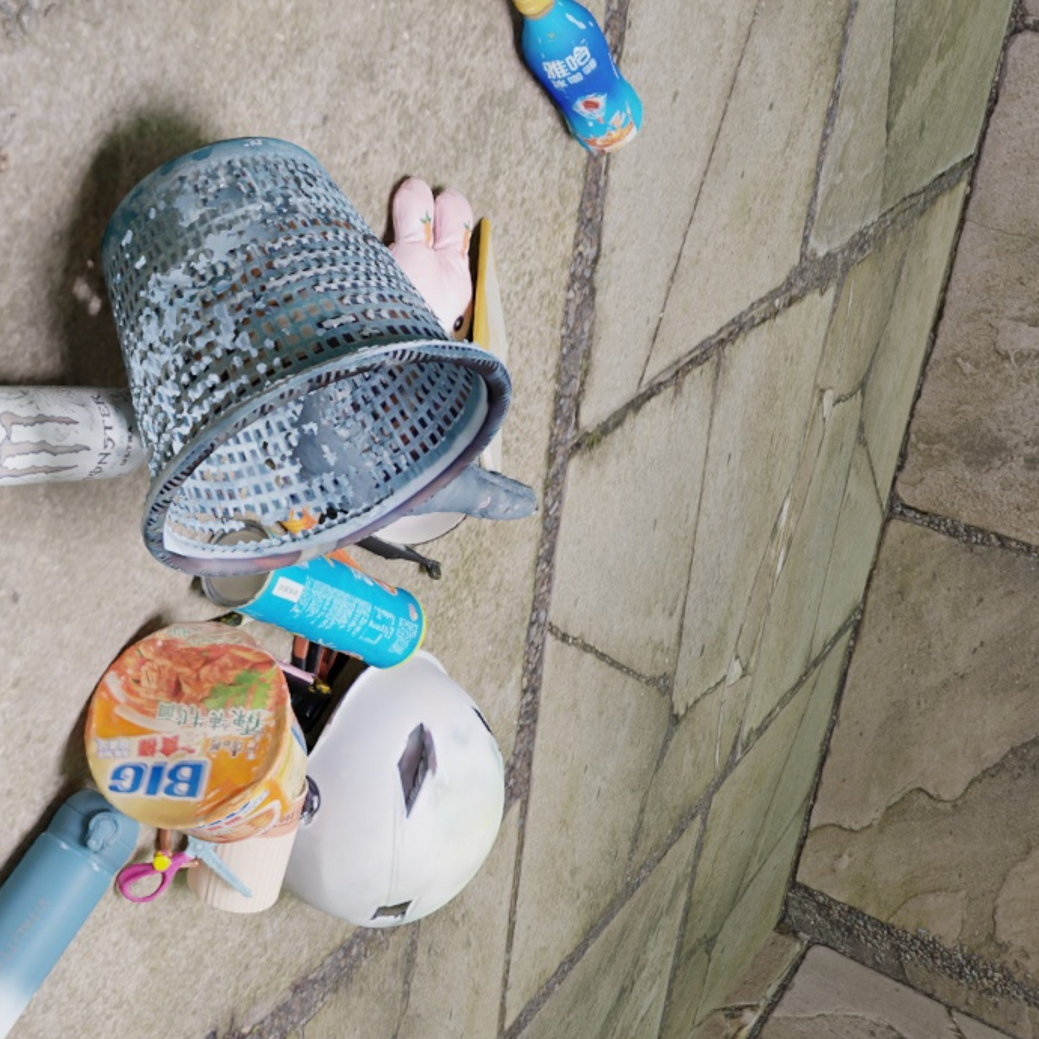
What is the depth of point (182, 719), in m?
0.945
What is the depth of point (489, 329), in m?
1.166
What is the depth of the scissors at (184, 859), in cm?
107.9
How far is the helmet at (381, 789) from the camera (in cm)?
122.6
